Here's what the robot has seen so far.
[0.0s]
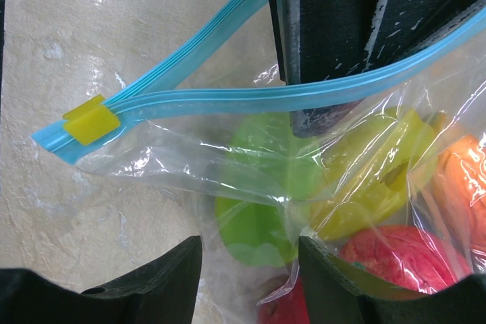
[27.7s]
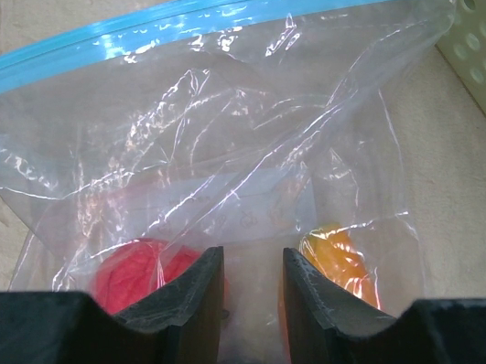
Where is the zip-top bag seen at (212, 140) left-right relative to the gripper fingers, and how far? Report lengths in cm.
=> 2 to the left
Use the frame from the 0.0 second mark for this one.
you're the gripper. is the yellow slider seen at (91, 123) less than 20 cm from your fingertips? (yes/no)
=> Yes.
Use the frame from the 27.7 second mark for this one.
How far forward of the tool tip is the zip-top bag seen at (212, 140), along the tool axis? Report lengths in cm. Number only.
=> 9
